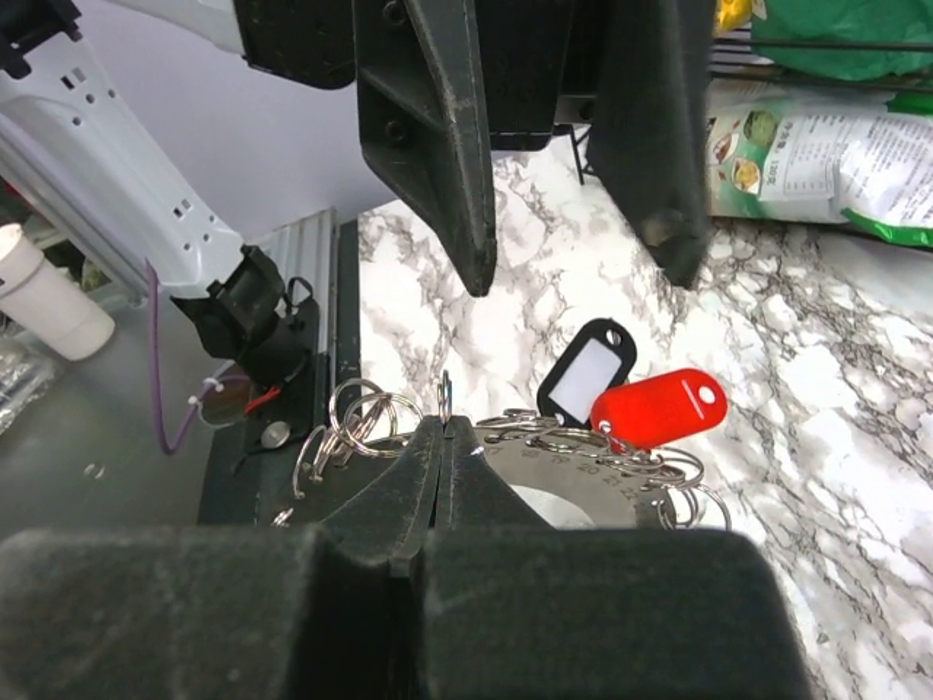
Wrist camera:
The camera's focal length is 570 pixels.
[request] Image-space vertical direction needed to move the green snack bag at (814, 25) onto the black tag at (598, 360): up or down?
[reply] Down
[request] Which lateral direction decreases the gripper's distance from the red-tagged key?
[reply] Right
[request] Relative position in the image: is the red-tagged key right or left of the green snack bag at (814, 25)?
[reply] Left
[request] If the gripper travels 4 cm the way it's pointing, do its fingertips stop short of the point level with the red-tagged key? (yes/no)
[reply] No
